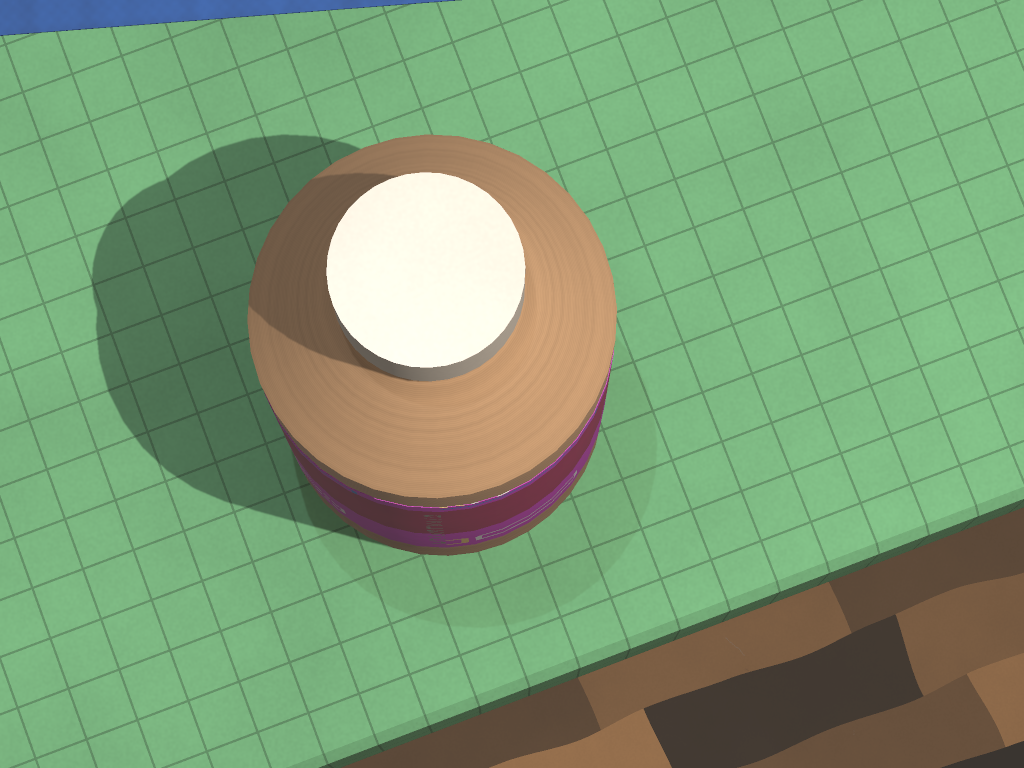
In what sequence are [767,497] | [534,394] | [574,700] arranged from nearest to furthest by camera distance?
1. [534,394]
2. [767,497]
3. [574,700]

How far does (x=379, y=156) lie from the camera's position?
53.9 cm

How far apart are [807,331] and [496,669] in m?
0.09

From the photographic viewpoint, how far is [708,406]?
2.054 feet

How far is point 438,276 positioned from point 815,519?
14.5cm

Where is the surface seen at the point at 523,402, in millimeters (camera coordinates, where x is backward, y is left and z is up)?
(-526, -2, -3)

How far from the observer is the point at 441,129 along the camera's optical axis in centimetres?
63.4

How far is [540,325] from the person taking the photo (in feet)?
1.71

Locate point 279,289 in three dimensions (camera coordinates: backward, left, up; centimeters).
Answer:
(-53.2, 3.7, 1.5)

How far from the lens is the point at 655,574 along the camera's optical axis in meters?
0.62

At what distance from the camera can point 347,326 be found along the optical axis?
501 millimetres

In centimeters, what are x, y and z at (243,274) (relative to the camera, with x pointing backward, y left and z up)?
(-63.0, 5.1, 2.1)

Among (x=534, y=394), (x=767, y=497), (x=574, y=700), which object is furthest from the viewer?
(x=574, y=700)

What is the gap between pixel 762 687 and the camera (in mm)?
1300

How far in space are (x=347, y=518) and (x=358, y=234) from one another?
118 millimetres

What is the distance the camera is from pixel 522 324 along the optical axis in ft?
1.70

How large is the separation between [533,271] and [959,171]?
140 mm

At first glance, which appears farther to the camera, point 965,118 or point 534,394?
point 965,118

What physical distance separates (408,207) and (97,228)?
14.3cm

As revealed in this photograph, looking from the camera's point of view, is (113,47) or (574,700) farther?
(574,700)

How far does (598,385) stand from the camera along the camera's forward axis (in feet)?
1.76

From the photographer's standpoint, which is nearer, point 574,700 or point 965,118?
point 965,118

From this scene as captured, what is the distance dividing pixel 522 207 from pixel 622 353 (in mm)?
103
